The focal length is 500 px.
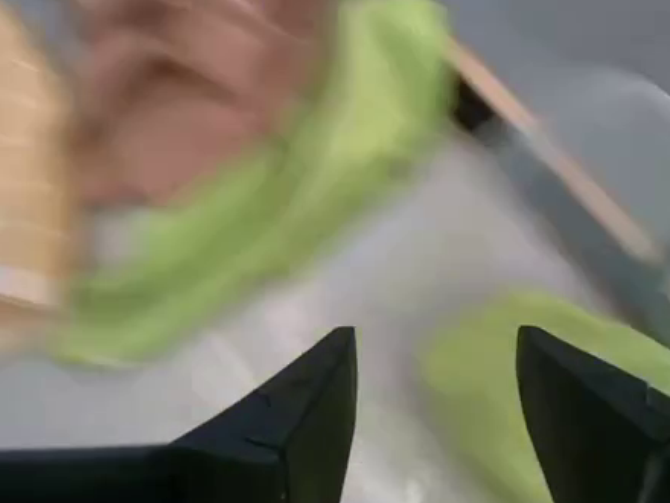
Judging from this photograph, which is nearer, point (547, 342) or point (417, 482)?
point (547, 342)

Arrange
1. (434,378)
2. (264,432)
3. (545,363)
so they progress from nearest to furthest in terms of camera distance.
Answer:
(264,432), (545,363), (434,378)

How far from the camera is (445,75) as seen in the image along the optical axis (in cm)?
35.9

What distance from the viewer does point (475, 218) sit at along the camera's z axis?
0.355 meters

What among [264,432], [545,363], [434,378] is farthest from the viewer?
[434,378]

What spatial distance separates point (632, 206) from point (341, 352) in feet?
1.095

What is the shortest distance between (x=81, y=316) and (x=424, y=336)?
0.244 metres

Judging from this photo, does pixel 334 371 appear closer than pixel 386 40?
Yes

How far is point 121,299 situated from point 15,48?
222 millimetres

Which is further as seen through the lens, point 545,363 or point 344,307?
point 344,307

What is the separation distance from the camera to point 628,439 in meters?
0.059

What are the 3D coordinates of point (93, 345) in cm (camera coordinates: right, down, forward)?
(-17.1, 6.7, 37.0)

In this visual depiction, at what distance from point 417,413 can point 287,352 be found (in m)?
0.103

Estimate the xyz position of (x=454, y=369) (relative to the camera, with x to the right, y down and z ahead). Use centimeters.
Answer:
(8.0, 7.8, 32.0)

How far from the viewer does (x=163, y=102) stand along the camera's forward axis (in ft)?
1.290

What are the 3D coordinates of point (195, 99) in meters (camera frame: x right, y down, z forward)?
(-0.104, -0.115, 0.391)

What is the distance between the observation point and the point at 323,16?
0.350 meters

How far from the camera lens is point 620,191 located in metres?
0.342

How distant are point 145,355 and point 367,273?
173 millimetres

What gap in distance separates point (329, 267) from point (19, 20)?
12.53 inches

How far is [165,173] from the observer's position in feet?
1.203

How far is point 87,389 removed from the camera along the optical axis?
38.1 centimetres

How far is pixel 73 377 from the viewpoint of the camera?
38.5cm
